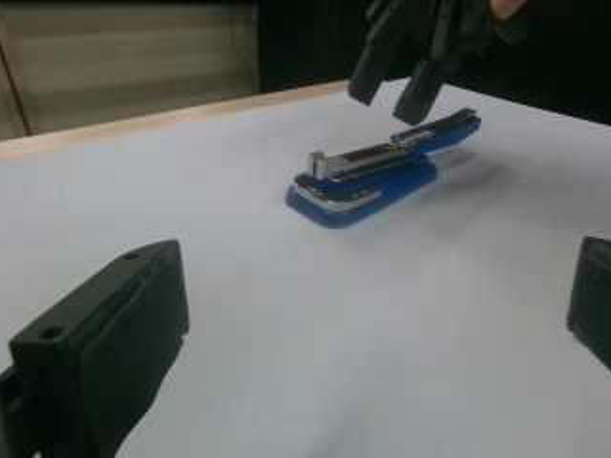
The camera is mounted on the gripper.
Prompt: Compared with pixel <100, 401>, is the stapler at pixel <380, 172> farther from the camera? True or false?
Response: true

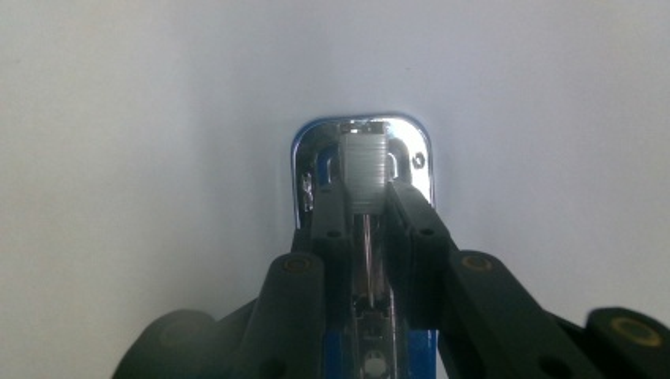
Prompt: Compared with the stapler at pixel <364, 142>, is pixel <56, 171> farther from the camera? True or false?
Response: true

